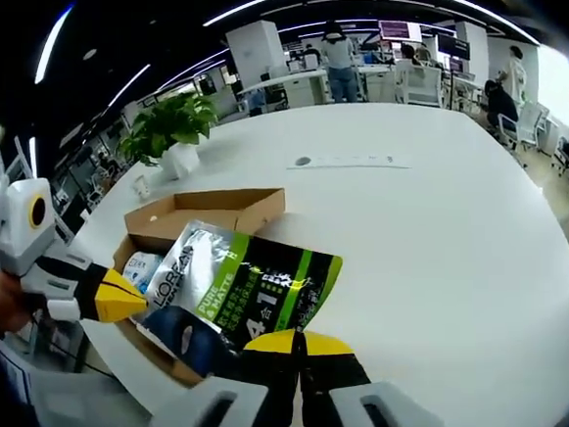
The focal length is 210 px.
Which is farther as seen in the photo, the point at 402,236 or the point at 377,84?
the point at 377,84

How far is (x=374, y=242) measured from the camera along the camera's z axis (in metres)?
0.278

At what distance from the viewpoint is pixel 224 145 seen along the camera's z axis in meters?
0.797

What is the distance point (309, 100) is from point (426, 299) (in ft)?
10.406

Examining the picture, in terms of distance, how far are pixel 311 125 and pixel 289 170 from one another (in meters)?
0.314

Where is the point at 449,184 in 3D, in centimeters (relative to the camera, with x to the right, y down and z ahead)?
(33.0, -6.9, 31.8)

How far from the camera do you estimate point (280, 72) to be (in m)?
4.182

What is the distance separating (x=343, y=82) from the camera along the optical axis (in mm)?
2208

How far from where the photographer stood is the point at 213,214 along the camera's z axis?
1.263 ft

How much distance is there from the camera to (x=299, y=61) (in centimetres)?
422.4

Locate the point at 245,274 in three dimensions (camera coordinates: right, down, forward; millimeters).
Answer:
(-29, 45, 145)

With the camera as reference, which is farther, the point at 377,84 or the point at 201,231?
the point at 377,84

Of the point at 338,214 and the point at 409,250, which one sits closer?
the point at 409,250

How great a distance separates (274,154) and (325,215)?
313 millimetres

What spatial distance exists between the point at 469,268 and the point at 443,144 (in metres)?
0.413

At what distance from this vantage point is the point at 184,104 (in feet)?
1.809

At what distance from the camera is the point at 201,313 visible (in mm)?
135
